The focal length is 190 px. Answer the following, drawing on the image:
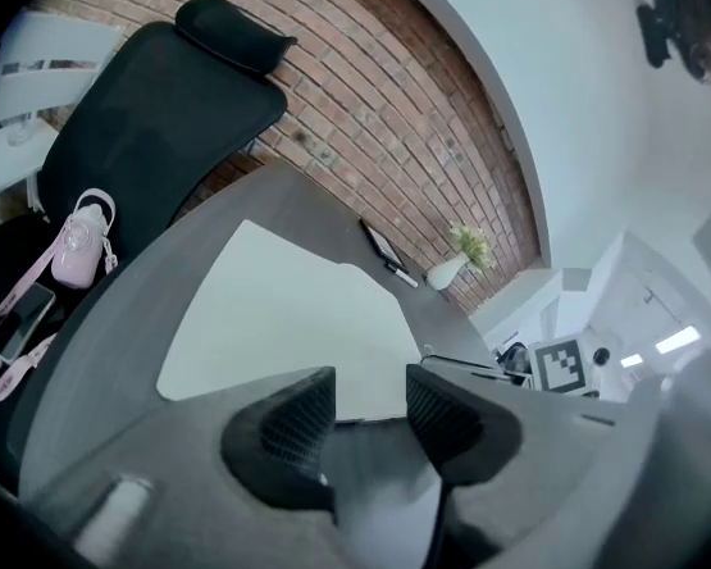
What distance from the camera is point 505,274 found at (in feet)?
3.642

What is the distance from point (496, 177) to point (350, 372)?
96.3 centimetres

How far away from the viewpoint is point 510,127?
0.447m

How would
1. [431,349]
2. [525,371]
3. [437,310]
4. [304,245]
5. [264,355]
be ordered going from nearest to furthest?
[264,355] → [525,371] → [304,245] → [431,349] → [437,310]

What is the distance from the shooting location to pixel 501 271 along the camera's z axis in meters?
1.070

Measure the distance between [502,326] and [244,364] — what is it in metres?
1.587

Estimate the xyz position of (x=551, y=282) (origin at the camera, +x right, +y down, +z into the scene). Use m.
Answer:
(1.374, 0.005, 0.974)

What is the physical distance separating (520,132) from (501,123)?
0.403 feet

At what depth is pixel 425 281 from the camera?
2.599 ft

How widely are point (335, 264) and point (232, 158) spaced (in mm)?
556

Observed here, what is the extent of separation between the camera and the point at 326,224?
16.08 inches

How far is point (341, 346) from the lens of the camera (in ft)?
0.649

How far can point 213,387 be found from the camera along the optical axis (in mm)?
97

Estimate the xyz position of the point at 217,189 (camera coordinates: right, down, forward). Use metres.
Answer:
(-0.480, -0.317, 0.551)

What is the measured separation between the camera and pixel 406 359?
0.257 m

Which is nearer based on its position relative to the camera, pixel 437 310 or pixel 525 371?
pixel 525 371

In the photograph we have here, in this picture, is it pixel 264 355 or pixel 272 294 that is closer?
pixel 264 355

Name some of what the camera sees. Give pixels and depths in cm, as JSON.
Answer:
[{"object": "notebook", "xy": [287, 322], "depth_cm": 17.4}]
